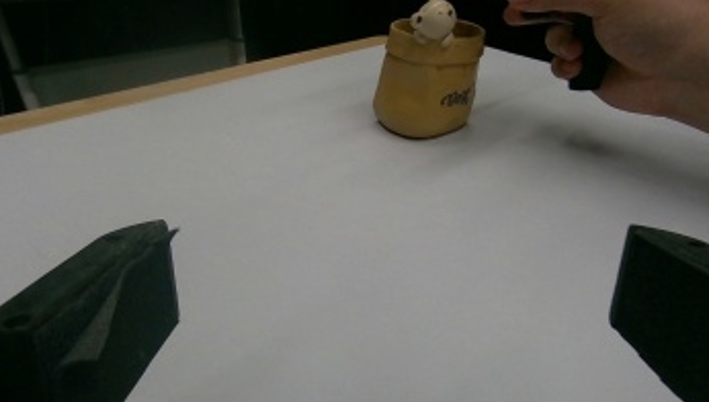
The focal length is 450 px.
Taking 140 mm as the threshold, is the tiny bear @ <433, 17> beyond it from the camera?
yes

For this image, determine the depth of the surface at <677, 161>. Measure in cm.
35.3 cm

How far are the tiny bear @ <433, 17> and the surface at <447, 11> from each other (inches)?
0.4 in

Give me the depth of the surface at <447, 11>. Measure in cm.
30.7 cm

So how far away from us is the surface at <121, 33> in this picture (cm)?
153.1 cm

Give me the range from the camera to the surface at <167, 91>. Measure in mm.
452 mm

